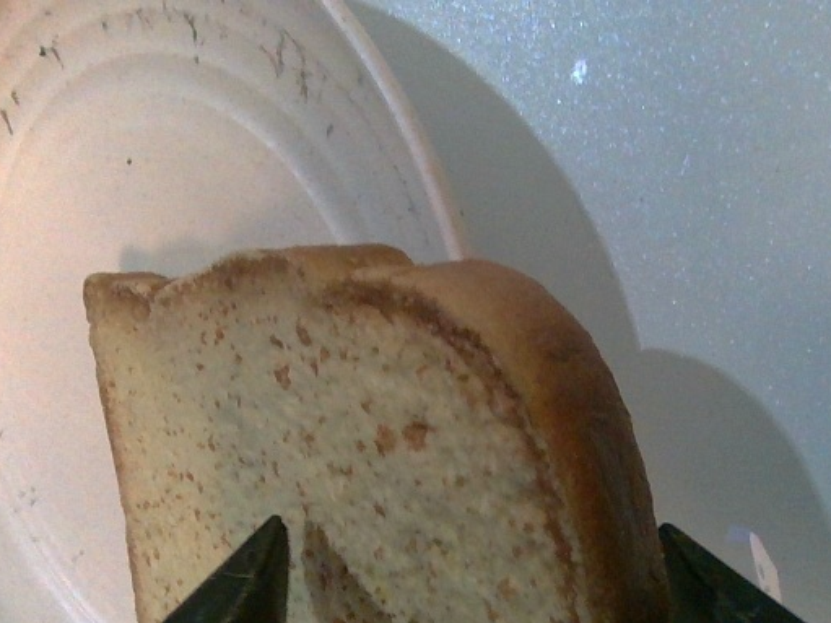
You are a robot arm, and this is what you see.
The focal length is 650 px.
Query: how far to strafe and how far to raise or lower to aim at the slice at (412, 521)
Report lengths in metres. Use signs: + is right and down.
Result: (-0.008, -0.013)
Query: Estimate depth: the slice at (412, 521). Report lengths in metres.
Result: 0.086
